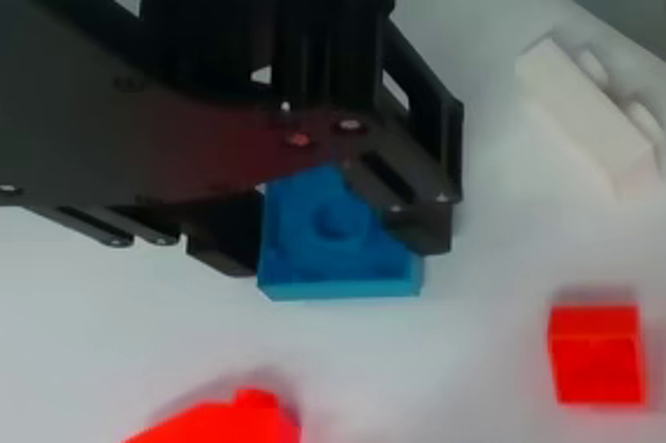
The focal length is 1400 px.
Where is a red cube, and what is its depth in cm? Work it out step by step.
Location: (597, 353)
Opposite edges: (598, 304), (598, 407)
Span in the image = 407 − 304 = 103 px
Actual span ≈ 1.8 cm
Depth = focal length × actual span / span in the image = 1400 × 1.8 / 103 = 24.5 cm
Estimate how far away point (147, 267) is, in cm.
30.9
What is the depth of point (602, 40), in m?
0.29
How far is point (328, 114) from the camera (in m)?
0.21
